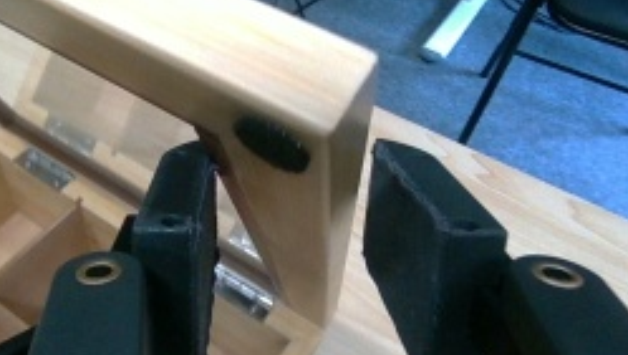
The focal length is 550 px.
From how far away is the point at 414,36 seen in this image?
1.64 meters

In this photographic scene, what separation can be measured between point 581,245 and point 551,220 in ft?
0.09

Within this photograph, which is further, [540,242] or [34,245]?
[540,242]

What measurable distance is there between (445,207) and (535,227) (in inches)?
15.19

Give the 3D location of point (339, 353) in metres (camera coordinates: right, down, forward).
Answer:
(0.014, 0.108, 0.342)

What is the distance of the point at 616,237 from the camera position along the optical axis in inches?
17.62

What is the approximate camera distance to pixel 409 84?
1.50 metres

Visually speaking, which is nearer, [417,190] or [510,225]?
[417,190]

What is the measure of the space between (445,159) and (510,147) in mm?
1001

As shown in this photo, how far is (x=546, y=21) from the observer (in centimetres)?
178.6

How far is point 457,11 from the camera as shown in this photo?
5.506 feet

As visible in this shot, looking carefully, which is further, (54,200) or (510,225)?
(510,225)

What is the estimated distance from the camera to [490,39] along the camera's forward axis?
169.6 cm

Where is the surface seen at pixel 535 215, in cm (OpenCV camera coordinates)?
(16.7, 2.9, 44.8)

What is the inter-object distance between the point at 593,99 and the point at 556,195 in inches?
49.74

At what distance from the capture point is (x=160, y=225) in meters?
0.07

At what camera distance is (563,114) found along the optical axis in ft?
4.97

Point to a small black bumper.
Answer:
(273, 142)
